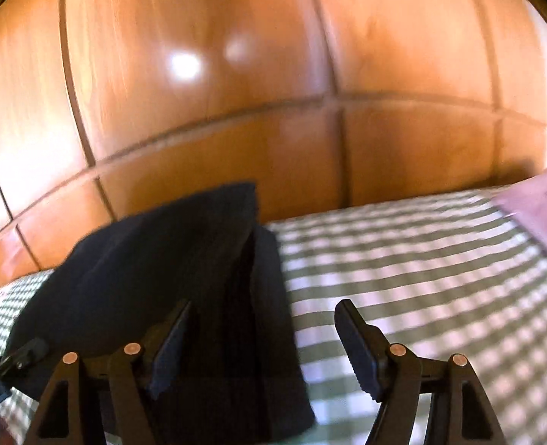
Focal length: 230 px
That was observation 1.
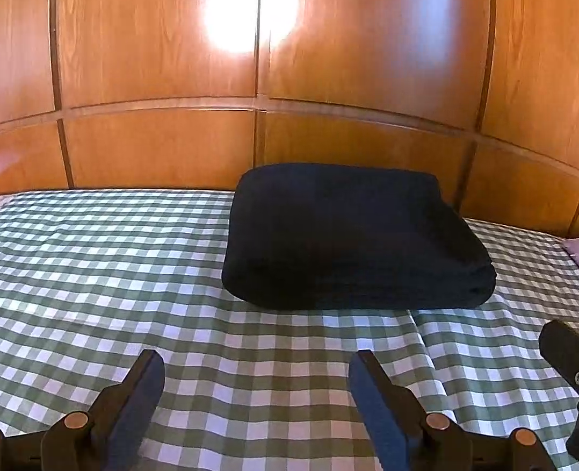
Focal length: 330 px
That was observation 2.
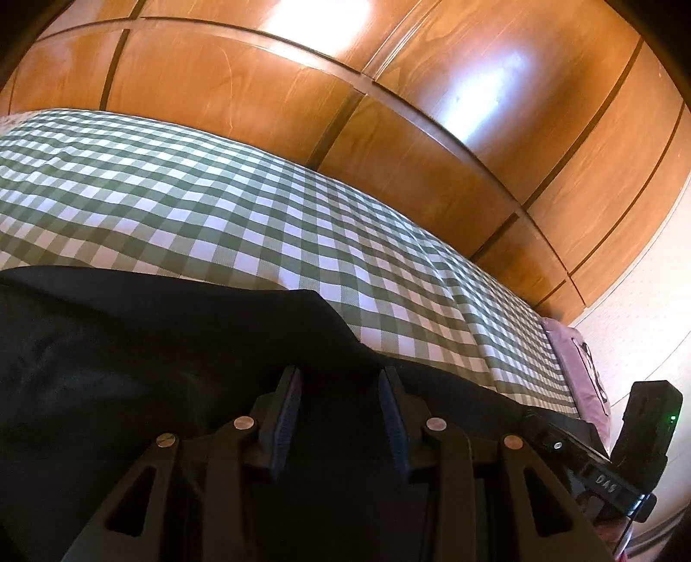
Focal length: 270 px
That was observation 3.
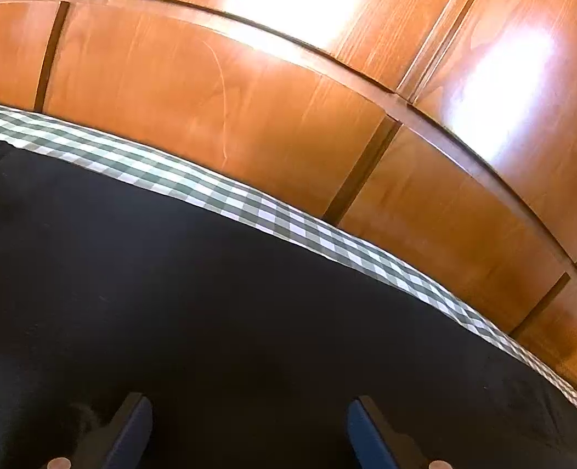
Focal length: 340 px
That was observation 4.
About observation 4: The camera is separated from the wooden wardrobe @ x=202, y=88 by 32.0 cm.
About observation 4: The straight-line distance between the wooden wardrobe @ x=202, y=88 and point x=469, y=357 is 35.4 cm.
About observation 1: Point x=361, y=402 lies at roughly 10.4 cm from the camera.
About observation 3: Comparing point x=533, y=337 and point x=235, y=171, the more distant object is point x=533, y=337.
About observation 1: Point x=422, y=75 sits 26.0 cm from the camera.
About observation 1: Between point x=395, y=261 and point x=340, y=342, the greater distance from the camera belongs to point x=395, y=261.
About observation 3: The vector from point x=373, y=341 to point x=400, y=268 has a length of 11.1 cm.
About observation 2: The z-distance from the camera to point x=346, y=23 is 43.6 cm.
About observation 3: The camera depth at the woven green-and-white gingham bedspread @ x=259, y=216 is 19.4 cm.
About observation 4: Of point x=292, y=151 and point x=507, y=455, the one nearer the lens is point x=507, y=455.
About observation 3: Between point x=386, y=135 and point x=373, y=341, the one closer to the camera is point x=373, y=341.
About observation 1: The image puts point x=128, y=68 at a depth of 24.0 cm.
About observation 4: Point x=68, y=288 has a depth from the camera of 12.7 cm.
